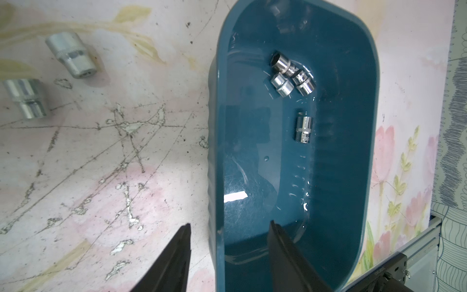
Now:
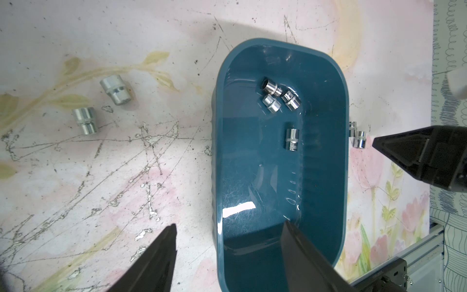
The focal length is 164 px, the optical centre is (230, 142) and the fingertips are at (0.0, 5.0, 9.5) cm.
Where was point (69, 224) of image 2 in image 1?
[15, 240]
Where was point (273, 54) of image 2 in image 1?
[286, 20]
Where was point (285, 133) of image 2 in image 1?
[295, 122]
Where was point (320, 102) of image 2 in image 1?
[338, 85]
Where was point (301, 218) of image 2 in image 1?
[309, 218]
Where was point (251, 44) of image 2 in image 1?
out of view
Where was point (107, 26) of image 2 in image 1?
out of view
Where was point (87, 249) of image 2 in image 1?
[44, 270]
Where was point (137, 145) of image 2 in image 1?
[109, 134]
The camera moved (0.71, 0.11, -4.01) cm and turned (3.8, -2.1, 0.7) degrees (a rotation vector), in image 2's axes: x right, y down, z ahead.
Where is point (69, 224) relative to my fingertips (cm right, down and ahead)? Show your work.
Match in image 1: (15, 240)
Lens distortion: small
Corrected for the turn = (15, 240) rotated by (-3.8, 2.1, -0.7) degrees = (23, 253)
Shift in x = 23 − 69 = -46 px
Pixels from centre = 23 − 230 = -207 px
Depth = (focal length × move right − pixels from centre × move ahead) / shift = (164 × 0.71 − (-207) × (-4.01)) / (-46) = (116.44 − 830.07) / (-46) = -713.63 / (-46) = 15.5 cm
Right of the camera ≈ -15.2 cm
Down from the camera ≈ 7.3 cm
Offset = (right, down, depth) − fingertips = (-15.2, 7.3, 15.5) − (0.0, 5.0, 9.5) = (-15.2, 2.3, 6.0) cm
Would closing now pinch that exact spot? no
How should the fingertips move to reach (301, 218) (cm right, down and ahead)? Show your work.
Match in image 1: (309, 218)
Lens distortion: small
Corrected for the turn = (309, 218) rotated by (-3.8, 2.1, -0.7) degrees = (320, 232)
Shift in x = 320 − 301 = 19 px
Pixels from centre = 320 − 230 = 90 px
Depth = (focal length × move right − pixels from centre × move ahead) / shift = (164 × 0.71 − 90 × (-4.01)) / 19 = (116.44 − (-360.9)) / 19 = 477.34 / 19 = 25.1 cm
Right of the camera ≈ 10.9 cm
Down from the camera ≈ 10.9 cm
Offset = (right, down, depth) − fingertips = (10.9, 10.9, 25.1) − (0.0, 5.0, 9.5) = (10.9, 5.9, 15.6) cm
Would closing now pinch that exact spot? no
